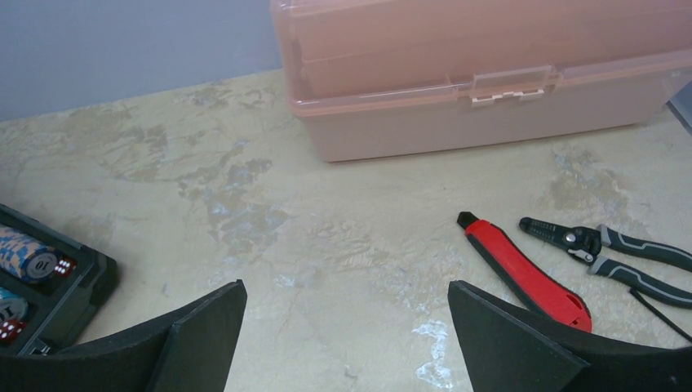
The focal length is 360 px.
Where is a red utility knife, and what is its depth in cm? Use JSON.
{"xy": [539, 291], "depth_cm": 32.7}
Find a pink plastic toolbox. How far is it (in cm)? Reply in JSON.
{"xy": [421, 75], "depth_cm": 33.9}
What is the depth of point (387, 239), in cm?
39.2
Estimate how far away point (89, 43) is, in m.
0.490
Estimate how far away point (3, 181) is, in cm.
50.6
